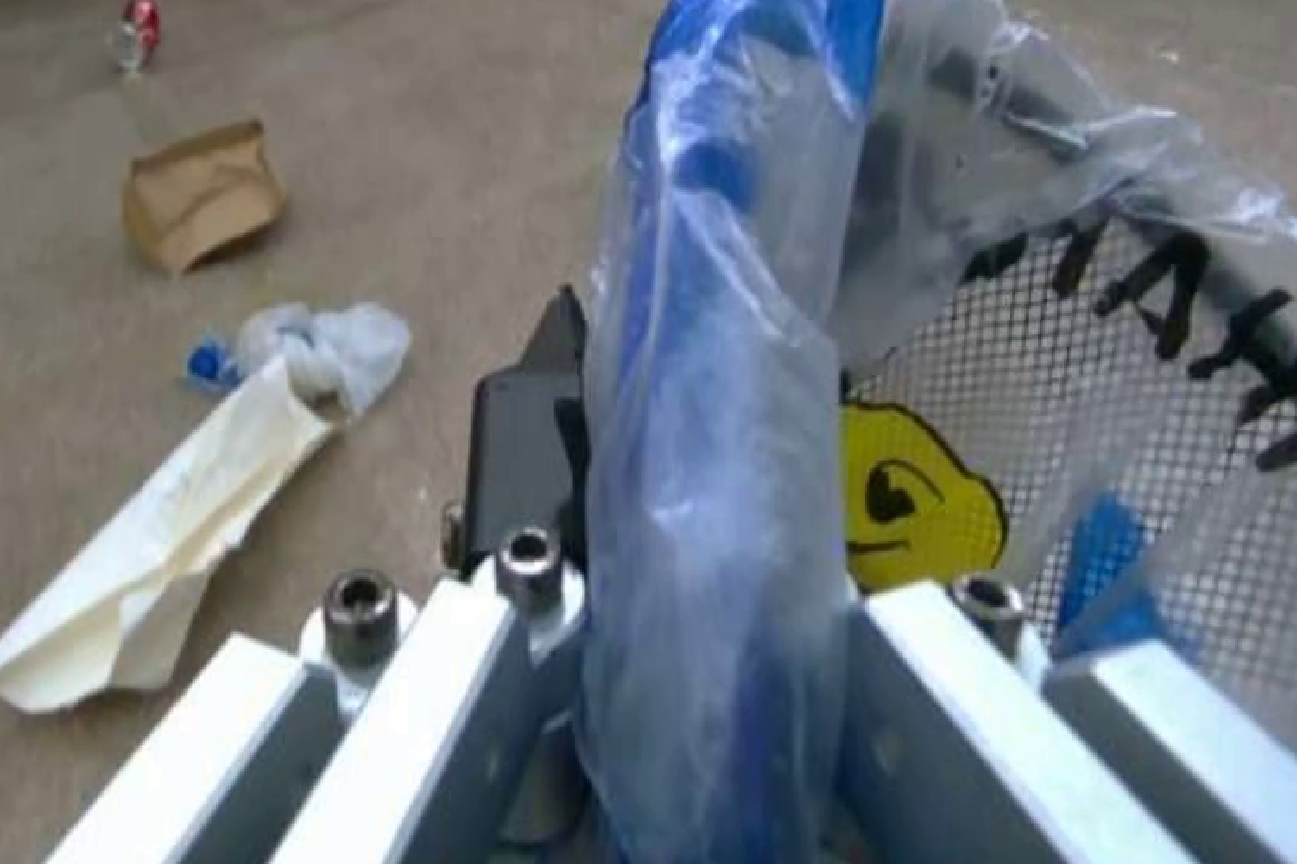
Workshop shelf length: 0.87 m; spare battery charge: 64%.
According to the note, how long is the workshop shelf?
0.87 m
Measure longest side of the brown carton at (201, 192). I need it in meters.
0.156
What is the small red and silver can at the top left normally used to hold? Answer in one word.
Drink
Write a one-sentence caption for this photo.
A robot gripper holds a blue item in clear plastic above a floor scattered with litter.
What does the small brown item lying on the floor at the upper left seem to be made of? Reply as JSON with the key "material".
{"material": "paper or cardboard"}
